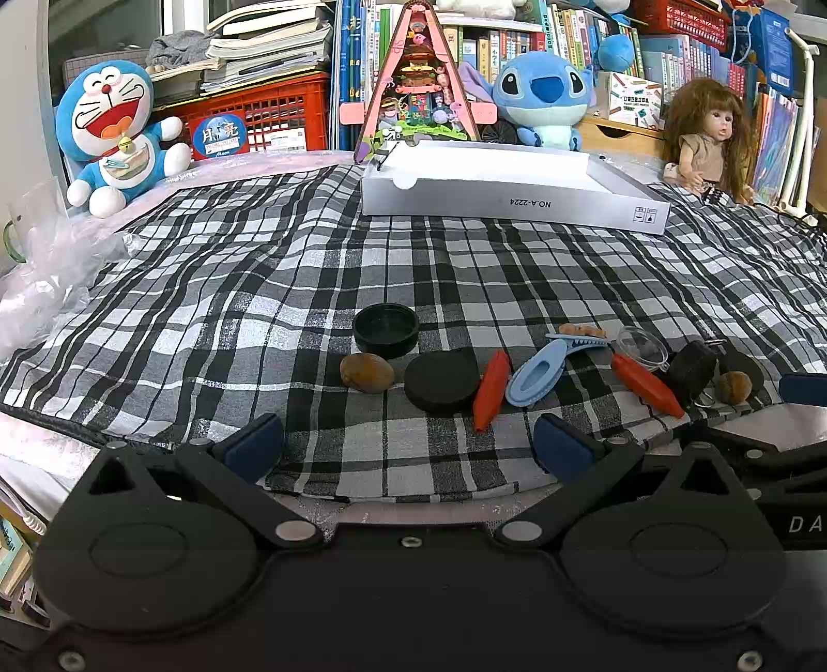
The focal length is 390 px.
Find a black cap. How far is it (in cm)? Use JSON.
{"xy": [440, 381], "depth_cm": 16.7}
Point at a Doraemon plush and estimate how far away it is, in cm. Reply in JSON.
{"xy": [113, 129], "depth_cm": 37.8}
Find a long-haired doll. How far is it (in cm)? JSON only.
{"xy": [704, 134], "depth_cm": 46.1}
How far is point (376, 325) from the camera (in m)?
0.199
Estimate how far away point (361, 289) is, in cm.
23.9
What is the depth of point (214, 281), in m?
0.227
